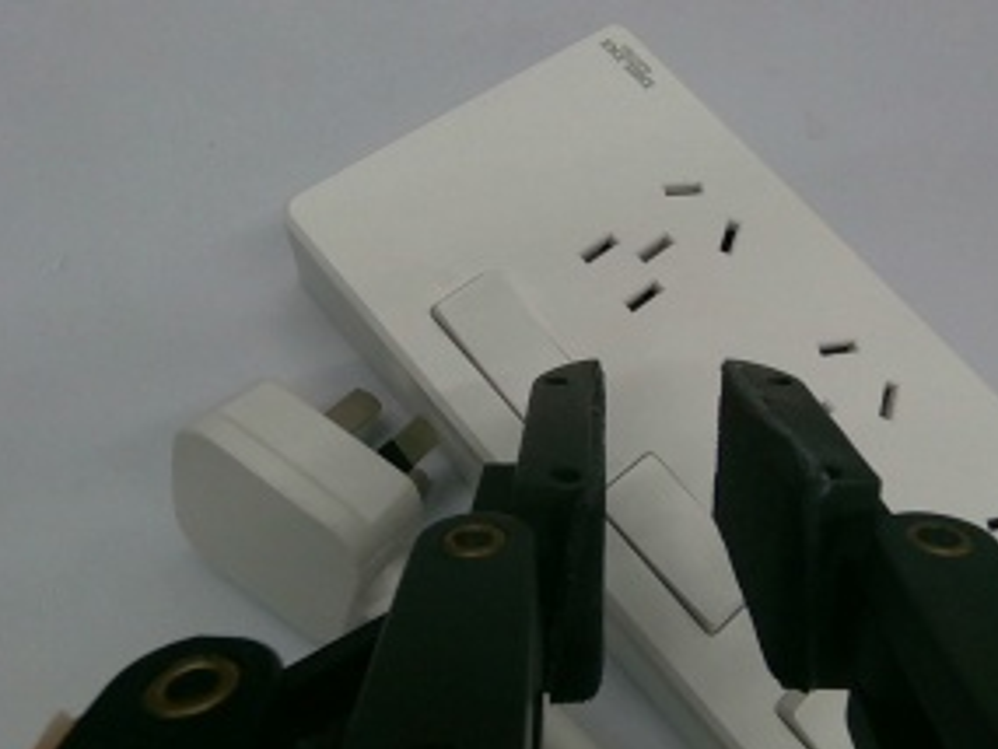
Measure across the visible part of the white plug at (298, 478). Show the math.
Real size ~ 3.7 cm
Edges: (235, 582), (349, 397)
Apparent size = sqrt((349 - 235)**2 + (582 - 397)**2) = 217 px
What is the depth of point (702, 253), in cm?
14.6
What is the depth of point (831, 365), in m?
0.142
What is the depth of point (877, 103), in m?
0.200
